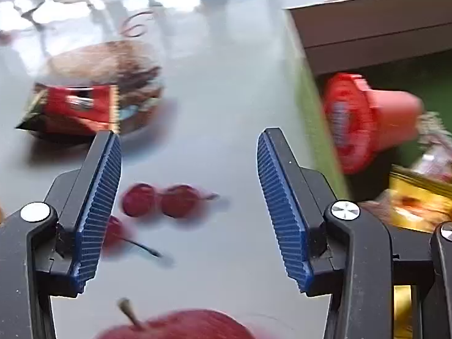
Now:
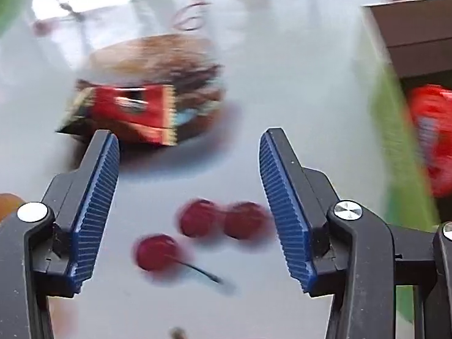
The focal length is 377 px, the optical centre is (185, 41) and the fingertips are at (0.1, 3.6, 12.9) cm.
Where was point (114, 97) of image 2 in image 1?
[65, 96]
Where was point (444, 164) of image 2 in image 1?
[354, 143]
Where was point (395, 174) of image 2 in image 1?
[315, 157]
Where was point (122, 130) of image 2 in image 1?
[73, 125]
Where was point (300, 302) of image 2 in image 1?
[231, 274]
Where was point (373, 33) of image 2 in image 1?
[292, 32]
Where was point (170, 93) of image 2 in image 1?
[115, 93]
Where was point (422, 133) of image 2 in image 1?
[336, 117]
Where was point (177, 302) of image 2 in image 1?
[121, 275]
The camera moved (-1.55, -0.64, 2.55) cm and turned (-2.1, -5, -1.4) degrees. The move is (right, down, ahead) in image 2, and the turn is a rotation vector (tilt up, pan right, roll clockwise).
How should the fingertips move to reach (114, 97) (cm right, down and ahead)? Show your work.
Match in image 1: (65, 96)
Lens distortion: too large to triangulate
Estimated depth ≈ 19.4 cm
Right of the camera = (x - centre x) · depth / focal length = (114 - 185) · 19.4 / 377 = -3.7 cm
Down from the camera = (y - centre y) · depth / focal length = (97 - 41) · 19.4 / 377 = 2.9 cm
From the fingertips = (right, down, depth) - fingertips = (-3.7, 2.9, 19.4) - (0.1, 3.6, 12.9) = (-3.8, -0.7, 6.5) cm
Would closing now pinch that exact spot? no
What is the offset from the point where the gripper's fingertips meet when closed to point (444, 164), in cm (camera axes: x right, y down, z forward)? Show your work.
Match in image 1: (354, 143)
Lens distortion: too large to triangulate
Estimated depth ≈ 12.1 cm
Right of the camera ≈ 10.6 cm
Down from the camera ≈ 5.0 cm
From the fingertips = (right, down, depth) - fingertips = (10.6, 5.0, 12.1) - (0.1, 3.6, 12.9) = (10.5, 1.4, -0.8) cm
Would closing now pinch that exact spot? no
